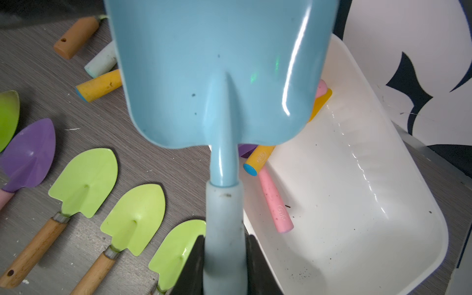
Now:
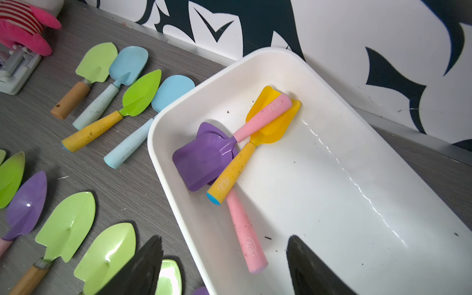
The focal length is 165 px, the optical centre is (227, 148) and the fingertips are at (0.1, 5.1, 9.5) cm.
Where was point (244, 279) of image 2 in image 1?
[266, 237]
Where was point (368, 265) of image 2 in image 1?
[358, 230]
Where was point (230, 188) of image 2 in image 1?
[265, 162]
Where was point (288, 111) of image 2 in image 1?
[320, 98]
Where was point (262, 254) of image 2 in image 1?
[289, 219]
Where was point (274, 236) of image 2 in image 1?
[293, 205]
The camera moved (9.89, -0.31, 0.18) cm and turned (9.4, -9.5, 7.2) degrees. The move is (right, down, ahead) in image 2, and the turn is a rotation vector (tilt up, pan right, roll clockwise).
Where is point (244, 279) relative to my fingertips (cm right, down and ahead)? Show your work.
In image 1: (266, 237)
Lens distortion: small
With the camera's turn undone = (266, 237) rotated by (-9.4, 9.5, -7.2) degrees = (318, 275)
Disparity in x = 318 - 244 = 74 px
Pixels from centre = 318 - 227 = 91 px
Depth = (focal length * move right - pixels from centre * move ahead) / disparity = (165 * 9.89 - 91 * 0.18) / 74 = (1631.85 - 16.38) / 74 = 1615.47 / 74 = 21.8 cm
Right of the camera ≈ 2.3 cm
Down from the camera ≈ 16.1 cm
Offset = (right, down, depth) - fingertips = (2.3, 16.1, 21.8) - (0.1, 5.1, 9.5) = (2.2, 11.0, 12.3) cm
Between the fingers? no
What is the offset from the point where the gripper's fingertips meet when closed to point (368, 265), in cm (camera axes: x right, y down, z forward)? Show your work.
In image 1: (358, 230)
Lens distortion: small
With the camera's turn undone = (358, 230) rotated by (-9.4, 9.5, -7.2) degrees = (444, 262)
Disparity in x = 444 - 368 = 76 px
Pixels from centre = 444 - 227 = 217 px
Depth = (focal length * move right - pixels from centre * move ahead) / disparity = (165 * 9.89 - 217 * 0.18) / 76 = (1631.85 - 39.06) / 76 = 1592.79 / 76 = 21.0 cm
Right of the camera ≈ 18.1 cm
Down from the camera ≈ 13.9 cm
Offset = (right, down, depth) - fingertips = (18.1, 13.9, 21.0) - (0.1, 5.1, 9.5) = (18.0, 8.8, 11.5) cm
Between the fingers? no
